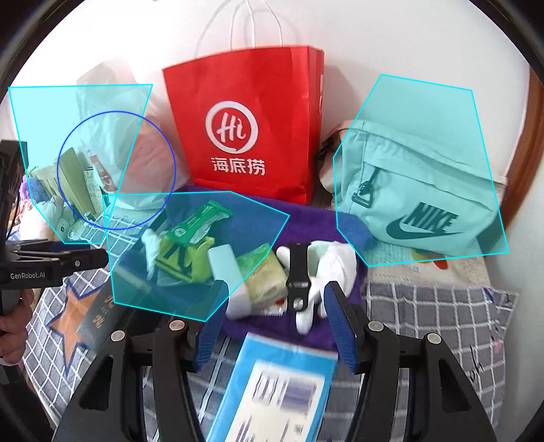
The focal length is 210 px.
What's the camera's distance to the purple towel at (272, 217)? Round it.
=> It's roughly 35 centimeters from the lens.
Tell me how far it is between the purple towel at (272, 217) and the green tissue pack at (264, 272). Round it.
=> Looks like 13 centimeters.
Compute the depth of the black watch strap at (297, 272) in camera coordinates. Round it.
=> Close to 24 centimeters.
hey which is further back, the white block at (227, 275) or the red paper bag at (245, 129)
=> The red paper bag is more distant.
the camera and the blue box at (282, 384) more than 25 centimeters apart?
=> no
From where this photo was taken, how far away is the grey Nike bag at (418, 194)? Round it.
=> About 25 centimeters.
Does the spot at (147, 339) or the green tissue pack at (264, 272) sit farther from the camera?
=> I'd go with the green tissue pack at (264, 272).
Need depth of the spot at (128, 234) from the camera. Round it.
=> Looks like 35 centimeters.
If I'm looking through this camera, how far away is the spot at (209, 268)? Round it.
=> About 27 centimeters.
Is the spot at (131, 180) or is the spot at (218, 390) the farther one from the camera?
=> The spot at (131, 180) is farther.
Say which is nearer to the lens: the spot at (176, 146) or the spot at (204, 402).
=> The spot at (204, 402) sits closer.
